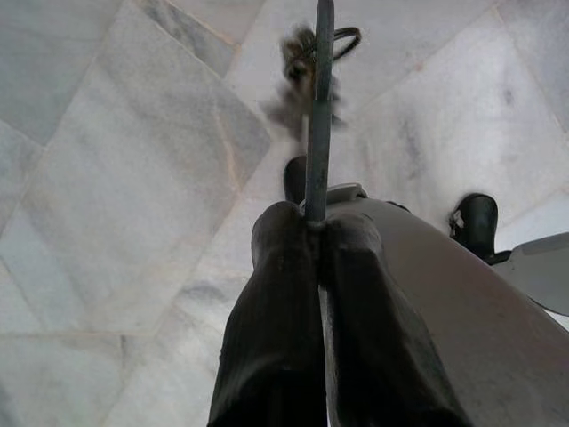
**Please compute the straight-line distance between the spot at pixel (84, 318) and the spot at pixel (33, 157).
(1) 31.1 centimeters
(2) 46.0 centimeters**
1

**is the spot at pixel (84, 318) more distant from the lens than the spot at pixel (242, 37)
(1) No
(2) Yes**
2

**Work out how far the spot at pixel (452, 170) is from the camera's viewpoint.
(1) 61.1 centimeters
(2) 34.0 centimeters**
1

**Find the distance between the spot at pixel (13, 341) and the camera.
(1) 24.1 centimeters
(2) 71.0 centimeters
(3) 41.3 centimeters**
2

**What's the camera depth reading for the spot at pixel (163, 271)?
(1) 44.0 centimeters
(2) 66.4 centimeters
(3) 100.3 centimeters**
2

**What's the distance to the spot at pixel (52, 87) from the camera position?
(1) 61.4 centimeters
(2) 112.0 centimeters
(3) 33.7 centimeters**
1

